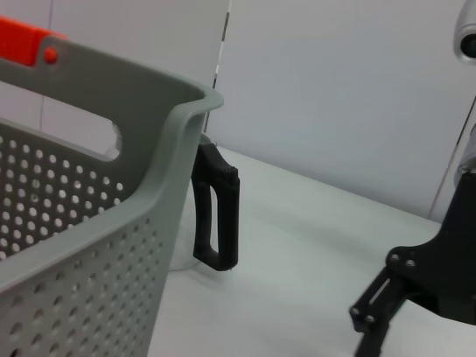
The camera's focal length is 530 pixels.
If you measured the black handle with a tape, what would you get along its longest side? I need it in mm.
107 mm
